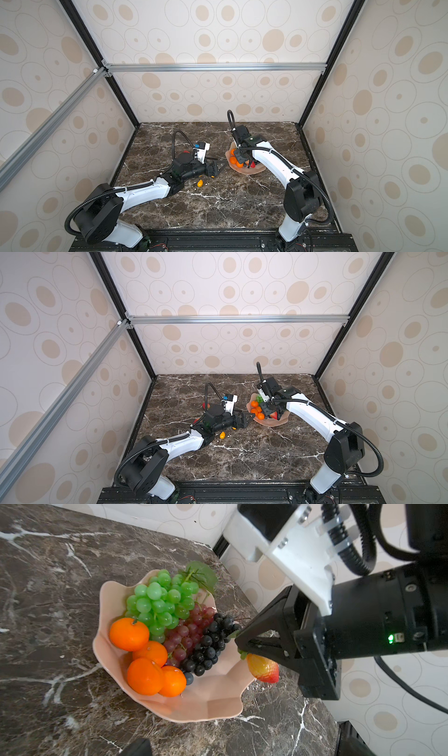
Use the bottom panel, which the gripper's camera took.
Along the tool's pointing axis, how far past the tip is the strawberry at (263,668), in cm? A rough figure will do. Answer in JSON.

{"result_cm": 12}

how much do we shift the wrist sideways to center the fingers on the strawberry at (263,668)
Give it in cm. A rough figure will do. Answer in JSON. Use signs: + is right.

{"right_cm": 2}

